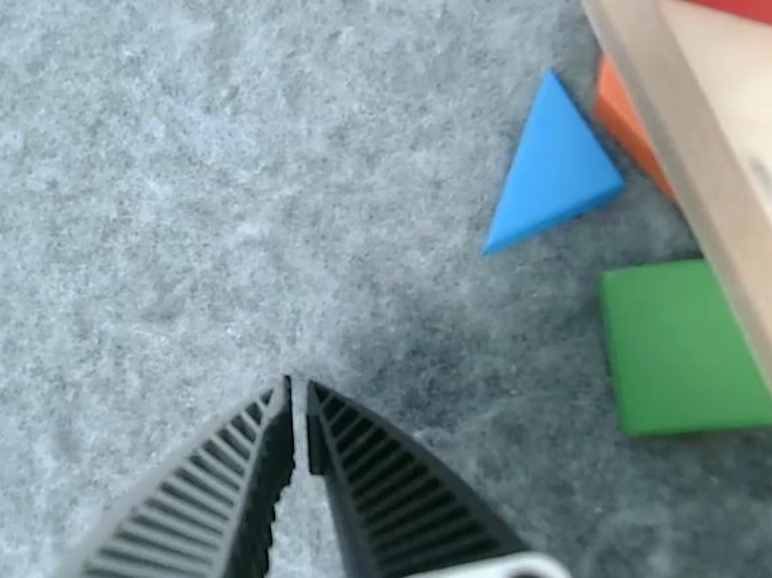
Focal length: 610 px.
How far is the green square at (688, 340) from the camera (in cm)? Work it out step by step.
Actual size ≈ 3.1 cm
Endpoints: (678, 261), (700, 430)
Size in pixels = √((700 - 678)² + (430 - 261)²) = 170 px
Depth = focal length · actual size / size in pixels = 610 · 3.1 / 170 = 11.1 cm
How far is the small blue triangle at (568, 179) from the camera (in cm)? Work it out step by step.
Actual size ≈ 2.1 cm
Endpoints: (514, 161), (612, 195)
Size in pixels = √((612 - 514)² + (195 - 161)²) = 104 px
Depth = focal length · actual size / size in pixels = 610 · 2.1 / 104 = 12.3 cm
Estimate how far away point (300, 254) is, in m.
0.148
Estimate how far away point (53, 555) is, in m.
0.155
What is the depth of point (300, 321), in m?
0.146
